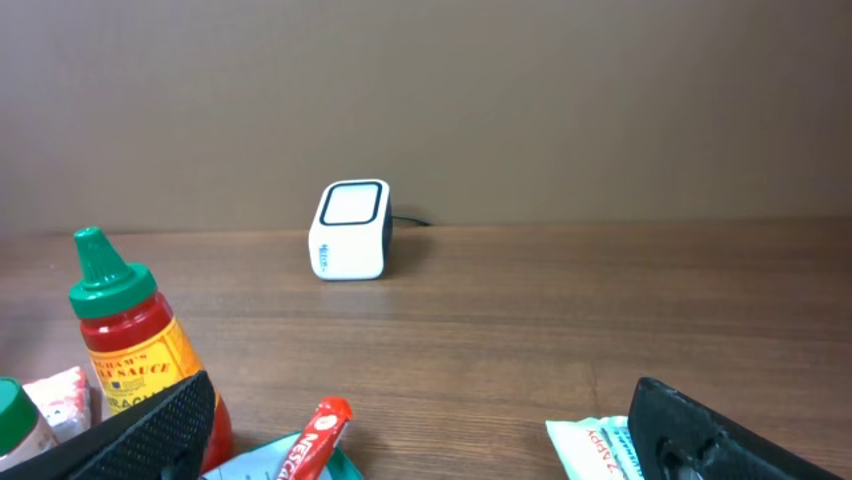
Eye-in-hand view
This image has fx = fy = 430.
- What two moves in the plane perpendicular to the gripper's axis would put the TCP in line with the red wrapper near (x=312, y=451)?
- 2.7 in to the left and 6.4 in down in the end effector's frame.
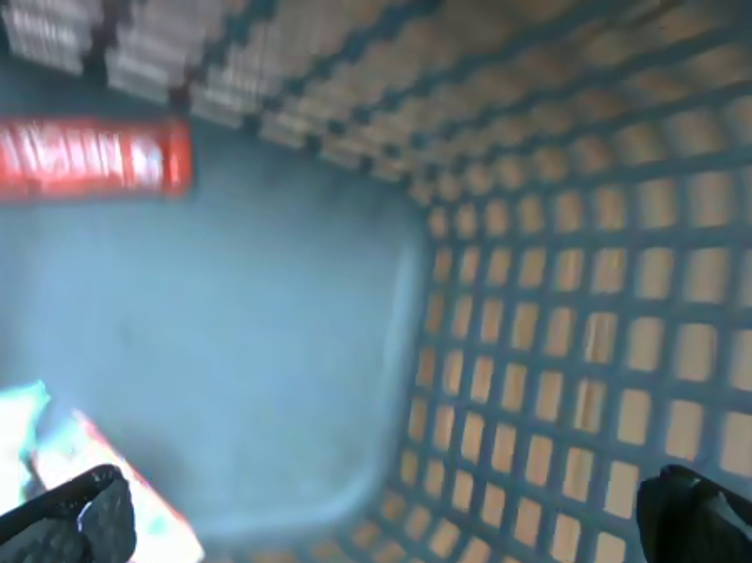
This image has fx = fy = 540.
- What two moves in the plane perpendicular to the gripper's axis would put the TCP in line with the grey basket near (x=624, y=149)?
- 4.1 in to the right and 1.1 in up in the end effector's frame.
